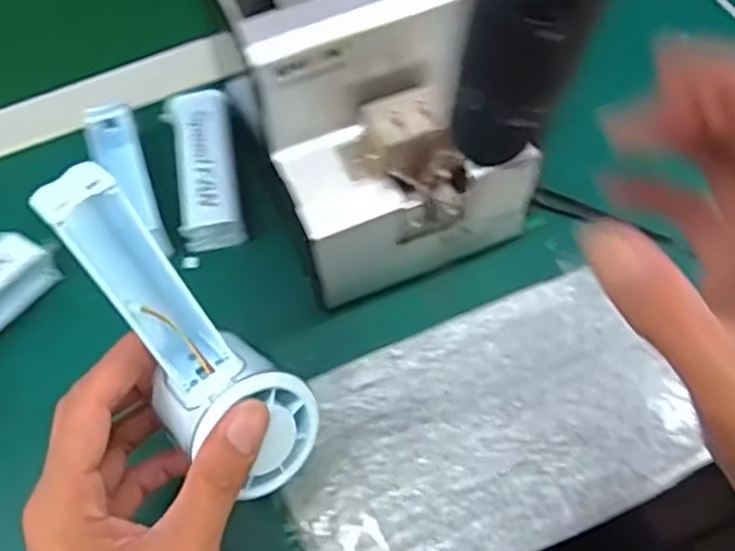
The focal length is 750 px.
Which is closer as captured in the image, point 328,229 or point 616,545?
point 328,229

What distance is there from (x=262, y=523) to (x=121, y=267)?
14.9 cm

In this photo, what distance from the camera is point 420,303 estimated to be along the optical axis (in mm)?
456

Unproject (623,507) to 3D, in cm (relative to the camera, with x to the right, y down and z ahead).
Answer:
(12.2, 11.0, 35.8)

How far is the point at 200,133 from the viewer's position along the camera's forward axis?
1.483ft

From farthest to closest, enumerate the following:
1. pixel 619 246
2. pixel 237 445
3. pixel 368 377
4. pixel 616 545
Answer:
pixel 616 545
pixel 368 377
pixel 237 445
pixel 619 246

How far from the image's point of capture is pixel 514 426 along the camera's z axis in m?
0.38

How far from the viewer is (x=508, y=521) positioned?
354 mm

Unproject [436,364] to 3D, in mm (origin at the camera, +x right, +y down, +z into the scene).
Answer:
(37, 47, 395)

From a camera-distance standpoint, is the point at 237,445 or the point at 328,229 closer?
the point at 237,445

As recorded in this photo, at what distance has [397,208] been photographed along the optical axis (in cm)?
35.9

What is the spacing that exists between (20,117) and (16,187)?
0.176 ft

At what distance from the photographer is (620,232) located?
228 mm

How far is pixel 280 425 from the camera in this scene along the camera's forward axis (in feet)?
1.03

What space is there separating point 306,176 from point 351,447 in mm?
137

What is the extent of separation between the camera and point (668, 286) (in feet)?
0.74

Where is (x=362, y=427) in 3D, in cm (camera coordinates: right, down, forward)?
(-0.3, 7.8, 38.1)

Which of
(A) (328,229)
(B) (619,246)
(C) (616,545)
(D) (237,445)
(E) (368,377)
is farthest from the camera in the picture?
(C) (616,545)

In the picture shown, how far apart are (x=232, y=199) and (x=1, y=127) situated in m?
0.23

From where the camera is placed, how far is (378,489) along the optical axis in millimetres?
364

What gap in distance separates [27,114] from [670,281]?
1.607 feet

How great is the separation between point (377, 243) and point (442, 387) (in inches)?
3.25

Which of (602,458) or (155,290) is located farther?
(602,458)
